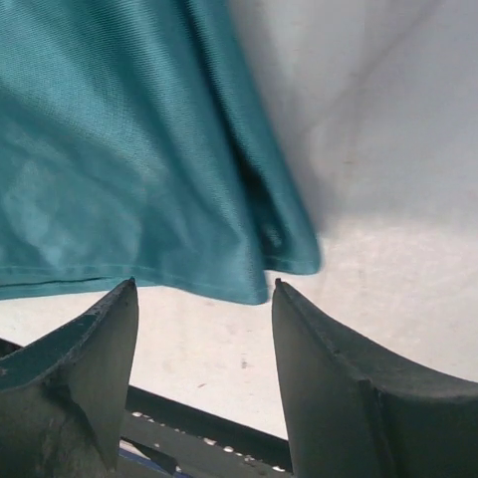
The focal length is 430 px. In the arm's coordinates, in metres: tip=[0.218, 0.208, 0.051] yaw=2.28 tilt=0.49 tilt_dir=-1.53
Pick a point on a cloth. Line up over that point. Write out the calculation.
Cloth: at (48, 129)
Where the gripper would land: (230, 247)
Gap right in the image ~ -0.085 m
Gap up in the image ~ 0.035 m
Image right, in the arm's axes = (cos(yaw), sin(yaw)) = (cos(2.28), sin(2.28)) = (-0.651, 0.759)
Image up, in the arm's axes = (-sin(yaw), cos(yaw)) = (-0.759, -0.651)
Move = gap right * image right + gap up * image up = -0.085 * (-0.651, 0.759) + 0.035 * (-0.759, -0.651) = (0.029, -0.087) m
Target = tip + move = (0.218, 0.208) + (0.029, -0.087) = (0.247, 0.121) m
Length of the move = sqrt(0.029**2 + (-0.087)**2) = 0.092 m
Lined up before the move (within 0.02 m)? 0.092 >= 0.02, so no
